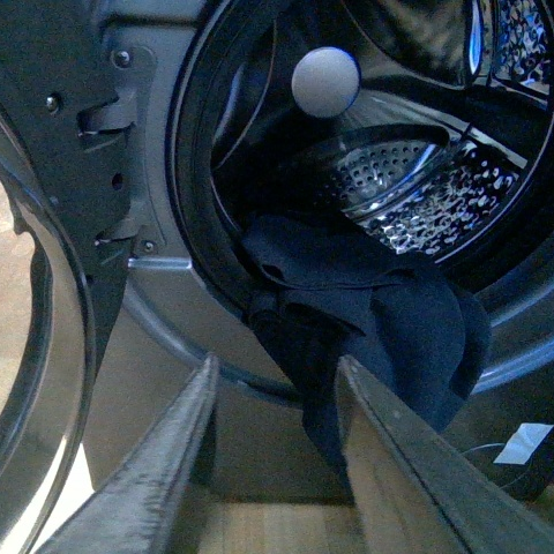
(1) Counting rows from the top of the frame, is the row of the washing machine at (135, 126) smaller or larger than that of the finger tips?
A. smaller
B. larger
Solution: A
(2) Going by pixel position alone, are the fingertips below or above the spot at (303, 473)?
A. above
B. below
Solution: A
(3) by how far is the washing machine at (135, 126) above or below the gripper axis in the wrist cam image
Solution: 0.002m up
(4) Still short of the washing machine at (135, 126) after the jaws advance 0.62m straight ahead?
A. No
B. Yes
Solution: A
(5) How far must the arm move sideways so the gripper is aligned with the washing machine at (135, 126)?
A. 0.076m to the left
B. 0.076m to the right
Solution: A
